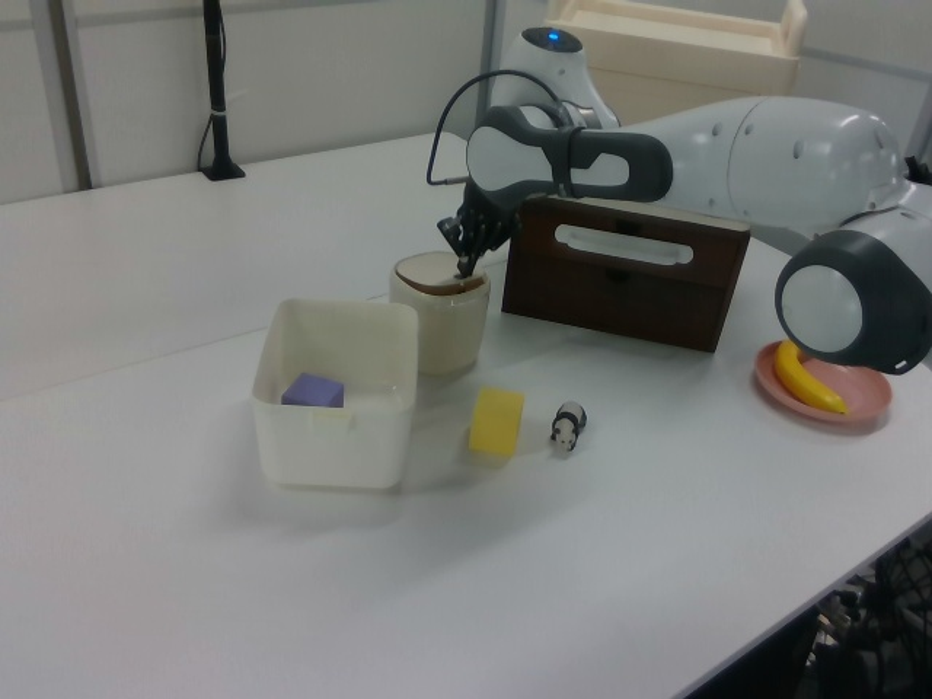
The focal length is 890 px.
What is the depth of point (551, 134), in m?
0.85
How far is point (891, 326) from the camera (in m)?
0.63
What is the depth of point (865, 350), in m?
0.65
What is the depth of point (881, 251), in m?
0.64
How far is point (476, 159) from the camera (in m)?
0.92
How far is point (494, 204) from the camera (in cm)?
109.5
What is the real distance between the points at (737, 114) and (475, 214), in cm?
43.3
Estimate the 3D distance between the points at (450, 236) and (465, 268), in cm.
8.9
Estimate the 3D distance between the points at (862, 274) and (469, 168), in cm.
43.5
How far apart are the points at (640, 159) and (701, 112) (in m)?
0.07
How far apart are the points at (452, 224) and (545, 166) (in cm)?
28.7
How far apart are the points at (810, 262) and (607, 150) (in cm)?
22.8
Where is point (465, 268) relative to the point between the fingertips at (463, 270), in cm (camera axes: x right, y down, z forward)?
0.2, -0.1, -1.5
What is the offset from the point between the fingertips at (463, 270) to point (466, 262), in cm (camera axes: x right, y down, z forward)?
0.4, -0.8, -2.2
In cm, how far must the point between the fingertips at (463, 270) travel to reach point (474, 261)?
2.9
